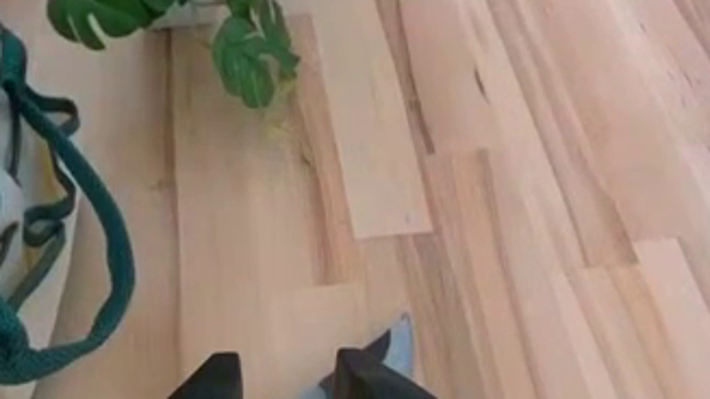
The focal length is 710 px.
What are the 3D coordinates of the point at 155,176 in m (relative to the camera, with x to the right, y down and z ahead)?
(-0.114, -0.013, 0.394)

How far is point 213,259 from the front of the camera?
36.6 centimetres

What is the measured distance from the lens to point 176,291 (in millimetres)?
353

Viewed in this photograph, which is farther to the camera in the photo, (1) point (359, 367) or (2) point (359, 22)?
(2) point (359, 22)

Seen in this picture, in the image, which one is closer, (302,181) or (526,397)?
(526,397)

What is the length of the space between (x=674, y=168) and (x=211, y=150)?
0.253m

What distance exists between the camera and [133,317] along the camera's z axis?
34.2 cm

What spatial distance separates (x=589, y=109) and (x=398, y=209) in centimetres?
13.3

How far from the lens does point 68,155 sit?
0.255m

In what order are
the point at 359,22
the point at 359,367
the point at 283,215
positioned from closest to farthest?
1. the point at 359,367
2. the point at 283,215
3. the point at 359,22

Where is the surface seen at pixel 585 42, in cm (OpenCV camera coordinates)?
(13.7, -9.5, 47.4)

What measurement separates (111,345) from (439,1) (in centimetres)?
30.8

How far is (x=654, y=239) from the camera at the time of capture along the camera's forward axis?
39.3 cm

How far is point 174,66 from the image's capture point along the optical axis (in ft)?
1.459

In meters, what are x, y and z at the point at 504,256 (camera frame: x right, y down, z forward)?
(0.074, 0.030, 0.380)

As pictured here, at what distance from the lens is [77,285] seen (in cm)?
35.1

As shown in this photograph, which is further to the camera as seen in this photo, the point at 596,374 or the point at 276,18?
the point at 276,18

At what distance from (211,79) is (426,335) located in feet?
0.682

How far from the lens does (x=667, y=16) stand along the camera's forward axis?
49.1cm

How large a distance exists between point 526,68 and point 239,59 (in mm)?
181

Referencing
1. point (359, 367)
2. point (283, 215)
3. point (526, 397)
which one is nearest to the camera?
point (359, 367)

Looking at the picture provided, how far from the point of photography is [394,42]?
18.36 inches

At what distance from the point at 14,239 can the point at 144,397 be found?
12.4cm
